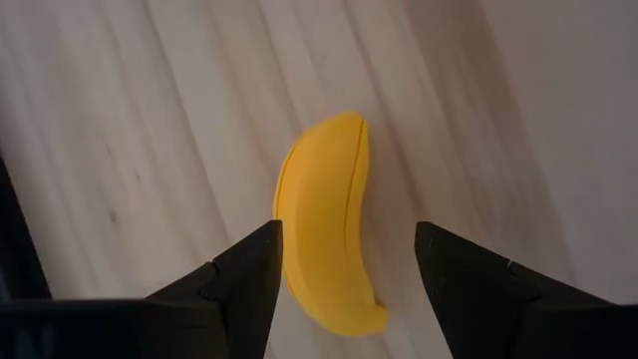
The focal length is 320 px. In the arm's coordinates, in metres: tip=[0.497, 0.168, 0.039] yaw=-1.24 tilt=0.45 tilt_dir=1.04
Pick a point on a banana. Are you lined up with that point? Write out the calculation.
Banana: pixel (330, 224)
Where the gripper would land: (362, 229)
Offset right in the image ~ -0.012 m
Offset up in the image ~ 0.003 m
Image right, in the arm's axes = (cos(yaw), sin(yaw)) = (cos(-1.24), sin(-1.24)) = (0.325, -0.946)
Image up, in the arm's axes = (-sin(yaw), cos(yaw)) = (0.946, 0.325)
Move = offset right * image right + offset up * image up = -0.012 * (0.325, -0.946) + 0.003 * (0.946, 0.325) = (-0.001, 0.012) m
Target = tip + move = (0.497, 0.168) + (-0.001, 0.012) = (0.496, 0.180) m
Length of the move = sqrt((-0.001)**2 + 0.012**2) = 0.012 m
Lined up (within 0.02 m)? 0.012 < 0.02, so yes
